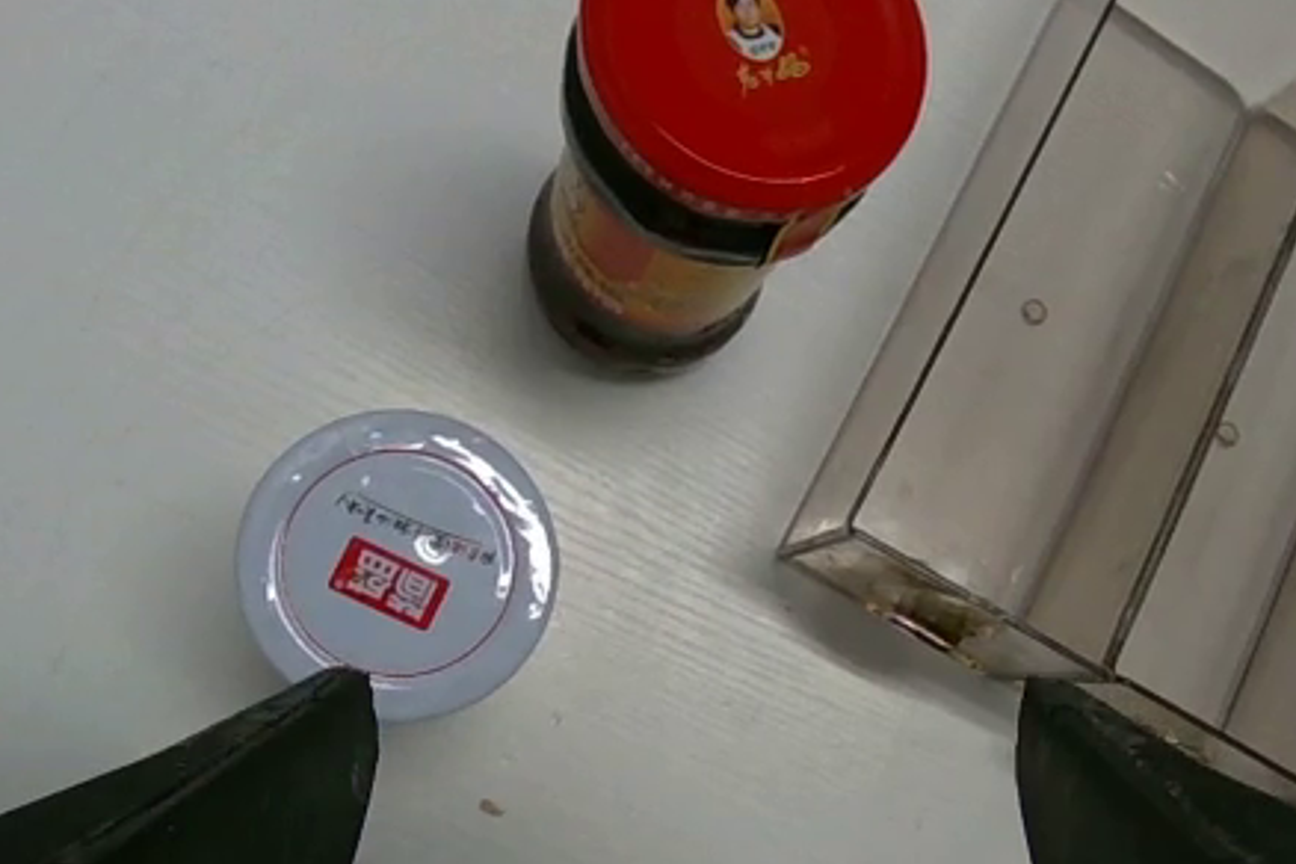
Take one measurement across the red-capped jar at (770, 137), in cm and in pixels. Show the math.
Real size: about 6.1 cm
Edge pixels: (564, 86), (886, 166)
Size in the image = sqrt((886 - 564)^2 + (166 - 86)^2) = 332 px
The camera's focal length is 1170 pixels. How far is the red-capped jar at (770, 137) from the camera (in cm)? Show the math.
Depth = focal length * real size / size in the image = 1170 * 6.1 / 332 = 21.5 cm
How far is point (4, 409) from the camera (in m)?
0.294
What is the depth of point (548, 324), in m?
0.331
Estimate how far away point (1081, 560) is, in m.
0.355
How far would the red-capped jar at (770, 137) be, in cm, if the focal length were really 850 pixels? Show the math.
Depth = focal length * real size / size in the image = 850 * 6.1 / 332 = 15.6 cm
